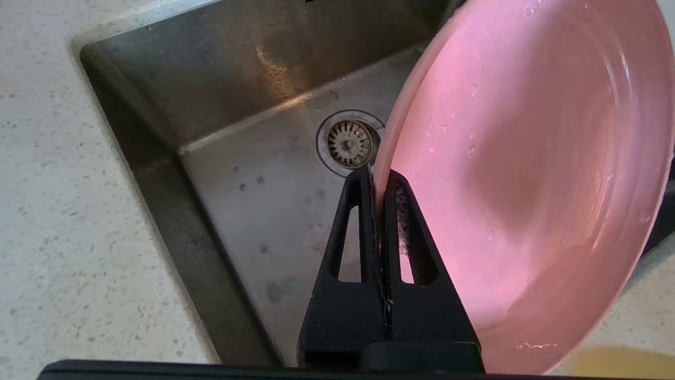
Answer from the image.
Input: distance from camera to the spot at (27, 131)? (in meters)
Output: 0.242 m.
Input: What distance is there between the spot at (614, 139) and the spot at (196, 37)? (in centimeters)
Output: 35.8 cm.
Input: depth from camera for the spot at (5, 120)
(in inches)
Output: 9.5 in.
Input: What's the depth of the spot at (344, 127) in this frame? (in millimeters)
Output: 518 mm.
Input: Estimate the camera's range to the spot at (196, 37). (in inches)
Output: 13.4 in.
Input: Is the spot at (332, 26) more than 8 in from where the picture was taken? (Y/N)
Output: Y.
